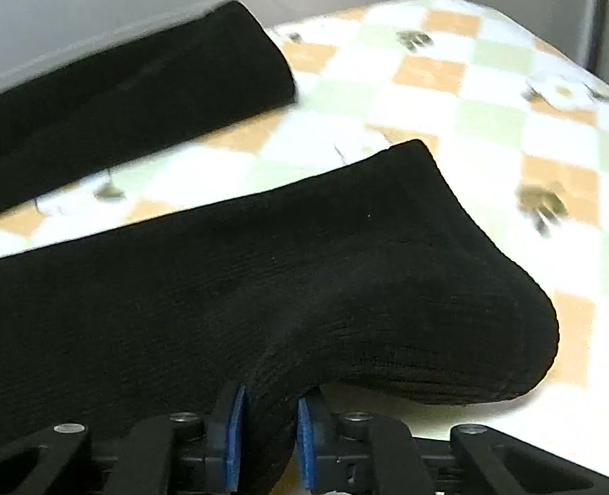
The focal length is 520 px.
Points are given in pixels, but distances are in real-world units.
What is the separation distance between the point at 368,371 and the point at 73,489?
0.096m

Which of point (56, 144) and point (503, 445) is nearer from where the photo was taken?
point (503, 445)

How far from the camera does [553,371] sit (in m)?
0.218

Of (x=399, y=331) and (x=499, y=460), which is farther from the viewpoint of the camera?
(x=399, y=331)

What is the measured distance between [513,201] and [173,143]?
221 millimetres

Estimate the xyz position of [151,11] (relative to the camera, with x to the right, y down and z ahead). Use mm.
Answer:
(-177, -281, 559)

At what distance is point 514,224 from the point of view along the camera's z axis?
28.0cm

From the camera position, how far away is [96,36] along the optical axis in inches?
21.59

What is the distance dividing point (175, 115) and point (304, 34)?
172mm

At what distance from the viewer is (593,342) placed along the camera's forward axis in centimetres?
22.7

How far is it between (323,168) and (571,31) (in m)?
0.801

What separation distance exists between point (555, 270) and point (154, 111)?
0.271 meters

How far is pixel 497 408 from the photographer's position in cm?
20.3

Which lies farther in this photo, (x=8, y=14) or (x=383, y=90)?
(x=8, y=14)

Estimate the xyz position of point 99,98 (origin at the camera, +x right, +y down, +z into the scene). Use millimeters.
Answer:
(-146, -108, 346)

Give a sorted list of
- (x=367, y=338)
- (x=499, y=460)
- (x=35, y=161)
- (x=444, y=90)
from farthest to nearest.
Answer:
(x=444, y=90), (x=35, y=161), (x=367, y=338), (x=499, y=460)

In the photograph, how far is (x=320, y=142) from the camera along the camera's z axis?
0.337 m

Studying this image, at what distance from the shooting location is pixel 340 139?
33.9 centimetres

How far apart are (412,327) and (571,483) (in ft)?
0.300

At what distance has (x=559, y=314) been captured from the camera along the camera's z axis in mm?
239

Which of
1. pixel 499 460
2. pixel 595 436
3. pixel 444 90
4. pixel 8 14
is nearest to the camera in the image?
pixel 499 460

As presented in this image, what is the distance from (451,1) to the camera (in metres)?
0.488

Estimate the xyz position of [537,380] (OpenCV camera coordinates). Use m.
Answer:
(0.089, 0.050, 0.182)
